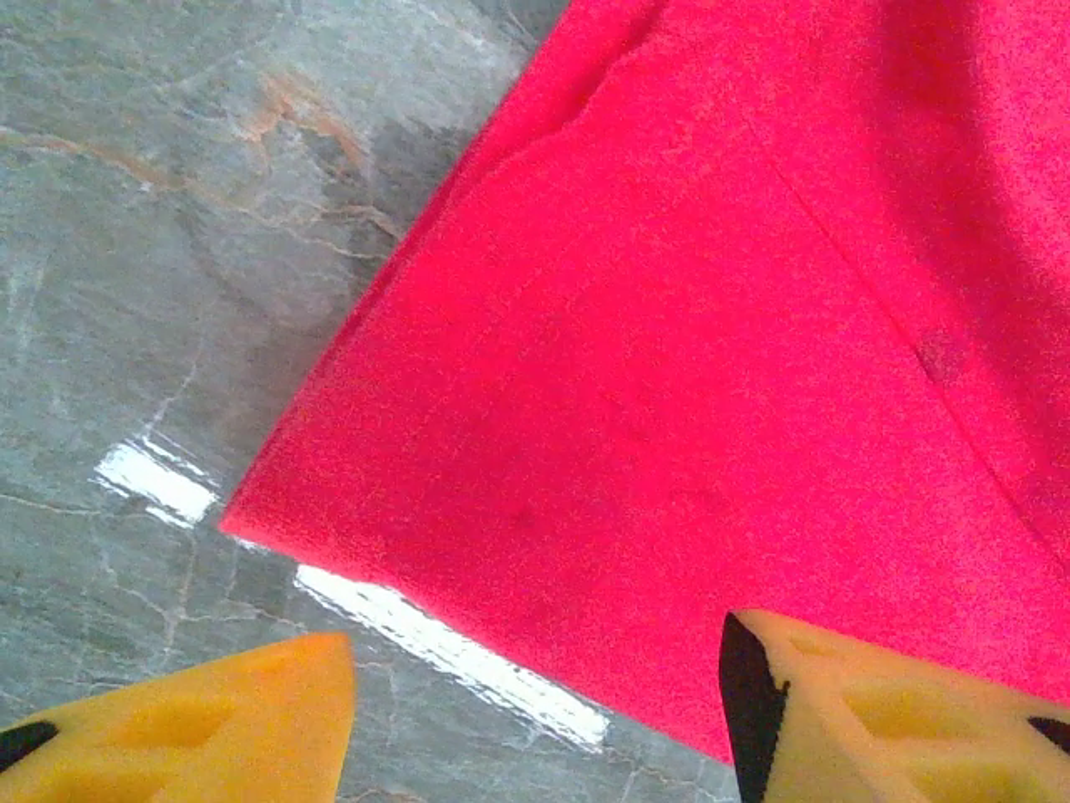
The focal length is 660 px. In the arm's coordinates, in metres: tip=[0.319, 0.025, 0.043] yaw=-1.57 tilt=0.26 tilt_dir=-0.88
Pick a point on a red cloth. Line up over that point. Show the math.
Red cloth: at (711, 347)
Spot straight below the gripper: (505, 550)
Offset right in the picture ≈ 0.039 m
Offset up in the picture ≈ 0.035 m
Picture right, in the arm's axes = (cos(yaw), sin(yaw)) = (cos(-1.57), sin(-1.57)) = (0.001, -1.000)
Picture up, in the arm's axes = (-sin(yaw), cos(yaw)) = (1.000, 0.001)
Move = offset right × picture right + offset up × picture up = 0.039 × (0.001, -1.000) + 0.035 × (1.000, 0.001) = (0.035, -0.039) m
Target = tip + move = (0.319, 0.025) + (0.035, -0.039) = (0.354, -0.014) m
Distance to move = √(0.035² + (-0.039)²) = 0.052 m
Lined up to begin with (within 0.02 m)? 0.052 ≥ 0.02, so no
